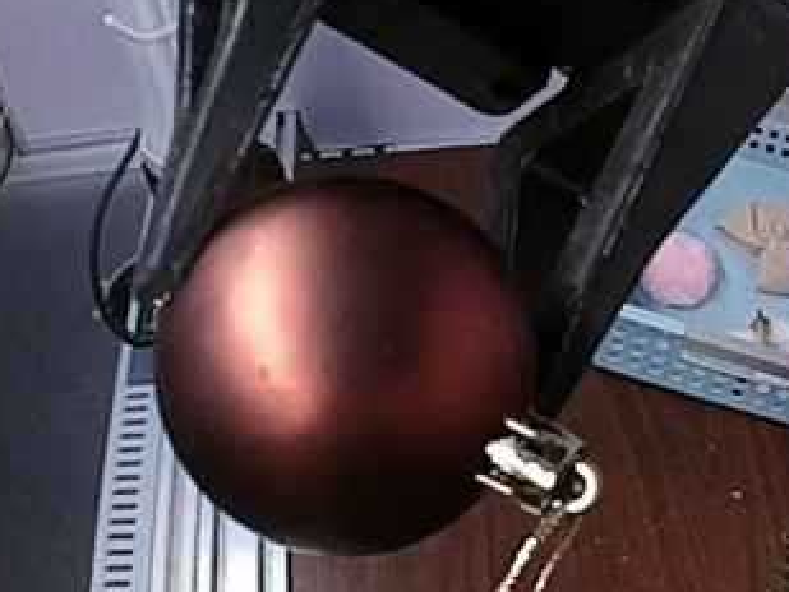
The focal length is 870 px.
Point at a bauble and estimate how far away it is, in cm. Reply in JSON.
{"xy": [345, 366], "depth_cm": 8.9}
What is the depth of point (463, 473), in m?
0.094
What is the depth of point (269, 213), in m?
0.098
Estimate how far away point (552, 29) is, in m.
0.151
